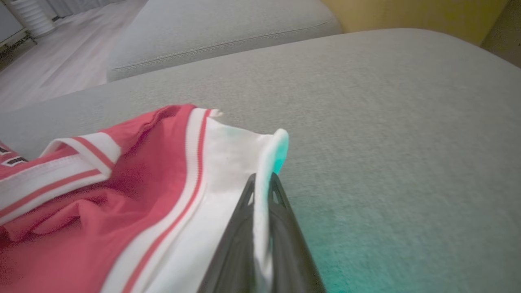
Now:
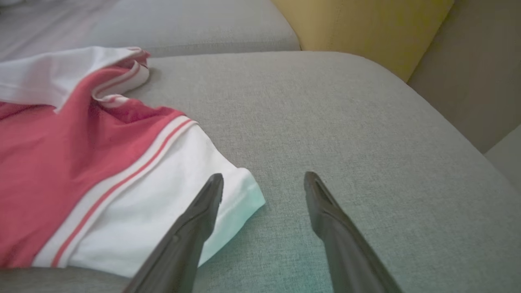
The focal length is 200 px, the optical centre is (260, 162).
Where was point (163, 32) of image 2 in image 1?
[191, 35]
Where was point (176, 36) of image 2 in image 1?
[205, 37]
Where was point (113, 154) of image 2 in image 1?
[161, 199]
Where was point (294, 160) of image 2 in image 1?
[412, 187]
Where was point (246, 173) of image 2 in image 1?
moved
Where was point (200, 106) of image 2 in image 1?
[256, 117]
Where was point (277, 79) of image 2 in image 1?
[344, 69]
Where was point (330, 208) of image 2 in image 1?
on the gripper
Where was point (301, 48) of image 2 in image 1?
[343, 31]
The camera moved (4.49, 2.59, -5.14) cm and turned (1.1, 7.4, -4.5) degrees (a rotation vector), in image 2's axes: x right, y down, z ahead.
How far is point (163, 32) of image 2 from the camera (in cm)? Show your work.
Match in image 1: (191, 35)
Lens distortion: small
Corrected for the turn = (191, 35) rotated by (-1.1, -7.4, 4.5) degrees = (172, 28)
Disparity in x = 172 - 163 = 9 px, too small to triangulate
Depth by eye: about 44.3 cm
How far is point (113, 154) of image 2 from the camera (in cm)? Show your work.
Match in image 1: (161, 199)
Lens distortion: small
Corrected for the turn = (161, 199) rotated by (-1.1, -7.4, 4.5) degrees = (123, 196)
Disparity in y = 196 - 154 = 42 px
Pixels from centre = 196 - 162 = 34 px
Depth = (focal length * move down - pixels from centre * move ahead) / disparity = (200 * 2.59 - 34 * (-5.14)) / 42 = (518 - (-174.76)) / 42 = 692.76 / 42 = 16.5 cm
